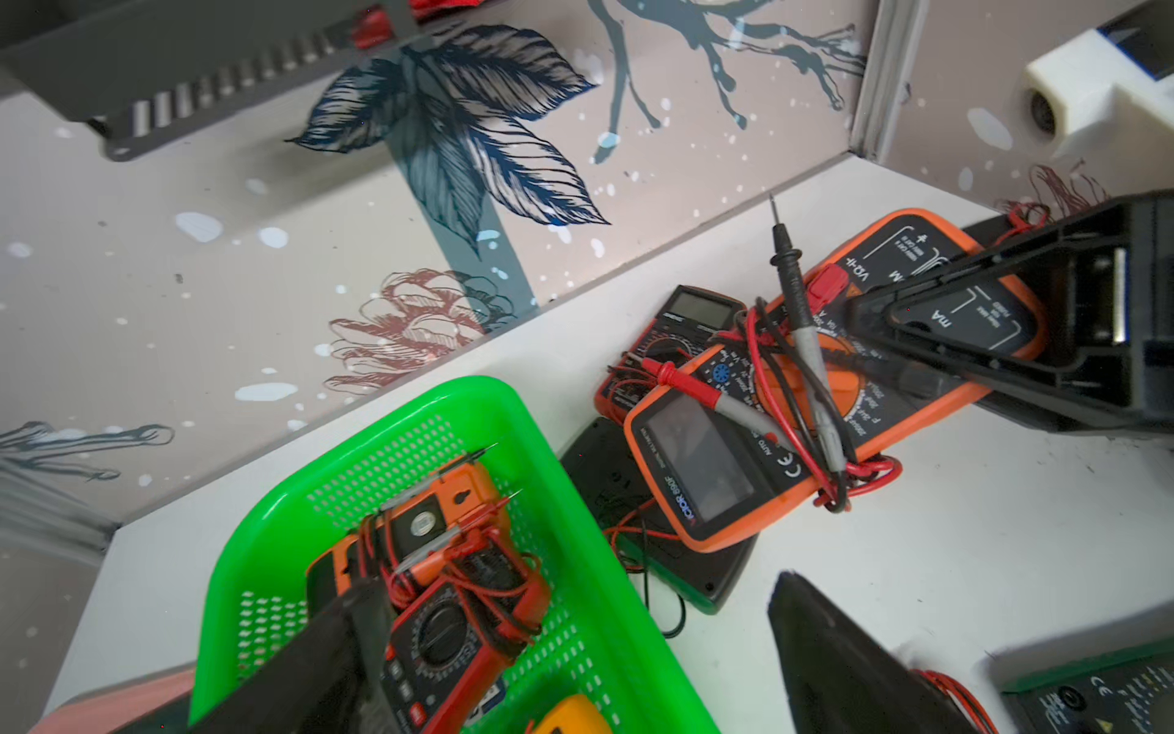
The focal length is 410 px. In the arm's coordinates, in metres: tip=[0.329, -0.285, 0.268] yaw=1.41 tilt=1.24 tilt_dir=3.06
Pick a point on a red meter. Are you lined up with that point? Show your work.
Red meter: pixel (457, 629)
Spot straight below the gripper: (652, 696)
Offset right in the picture ≈ -0.133 m
Offset up in the picture ≈ 0.041 m
Picture right, in the arm's axes = (cos(yaw), sin(yaw)) = (cos(1.41), sin(1.41)) = (0.160, 0.987)
Picture up, in the arm's axes = (-sin(yaw), cos(yaw)) = (-0.987, 0.160)
Move = offset right × picture right + offset up × picture up = -0.133 × (0.160, 0.987) + 0.041 × (-0.987, 0.160) = (-0.062, -0.125) m
New position = tip + move = (0.329, -0.285) + (-0.062, -0.125) = (0.267, -0.410) m
Distance to move = √((-0.062)² + (-0.125)²) = 0.140 m
Lined up (within 0.02 m)? 0.140 ≥ 0.02, so no
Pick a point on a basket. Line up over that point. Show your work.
Basket: pixel (483, 389)
Spot straight below the gripper: (652, 696)
Offset right in the picture ≈ -0.124 m
Offset up in the picture ≈ 0.208 m
Picture right, in the arm's axes = (cos(yaw), sin(yaw)) = (cos(1.41), sin(1.41)) = (0.160, 0.987)
Picture up, in the arm's axes = (-sin(yaw), cos(yaw)) = (-0.987, 0.160)
Move = offset right × picture right + offset up × picture up = -0.124 × (0.160, 0.987) + 0.208 × (-0.987, 0.160) = (-0.225, -0.089) m
New position = tip + move = (0.329, -0.285) + (-0.225, -0.089) = (0.104, -0.374) m
Distance to move = √((-0.225)² + (-0.089)²) = 0.242 m
Already lined up (within 0.02 m)? 0.242 ≥ 0.02, so no
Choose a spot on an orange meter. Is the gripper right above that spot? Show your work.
Orange meter: pixel (438, 508)
Spot straight below the gripper: (652, 696)
Offset right in the picture ≈ -0.179 m
Offset up in the picture ≈ 0.134 m
Picture right, in the arm's axes = (cos(yaw), sin(yaw)) = (cos(1.41), sin(1.41)) = (0.160, 0.987)
Picture up, in the arm's axes = (-sin(yaw), cos(yaw)) = (-0.987, 0.160)
Move = offset right × picture right + offset up × picture up = -0.179 × (0.160, 0.987) + 0.134 × (-0.987, 0.160) = (-0.161, -0.155) m
New position = tip + move = (0.329, -0.285) + (-0.161, -0.155) = (0.168, -0.440) m
Distance to move = √((-0.161)² + (-0.155)²) = 0.223 m
Lined up (within 0.02 m)? 0.223 ≥ 0.02, so no
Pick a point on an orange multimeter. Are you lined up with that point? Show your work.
Orange multimeter: pixel (731, 445)
Spot straight below the gripper: (652, 696)
Offset right in the picture ≈ 0.057 m
Offset up in the picture ≈ 0.080 m
Picture right, in the arm's axes = (cos(yaw), sin(yaw)) = (cos(1.41), sin(1.41)) = (0.160, 0.987)
Picture up, in the arm's axes = (-sin(yaw), cos(yaw)) = (-0.987, 0.160)
Move = offset right × picture right + offset up × picture up = 0.057 × (0.160, 0.987) + 0.080 × (-0.987, 0.160) = (-0.070, 0.069) m
New position = tip + move = (0.329, -0.285) + (-0.070, 0.069) = (0.259, -0.216) m
Distance to move = √((-0.070)² + 0.069²) = 0.098 m
Lined up (within 0.02 m)? 0.098 ≥ 0.02, so no
